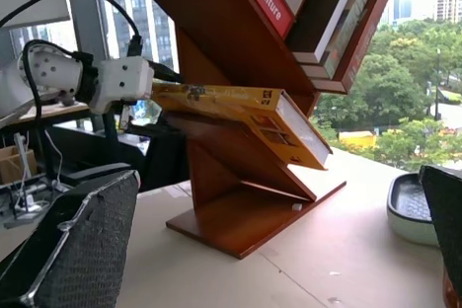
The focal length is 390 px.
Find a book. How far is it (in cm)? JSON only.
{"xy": [236, 104], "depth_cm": 41.9}
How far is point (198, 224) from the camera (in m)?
0.566
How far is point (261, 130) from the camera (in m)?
0.457
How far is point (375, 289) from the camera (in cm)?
41.3
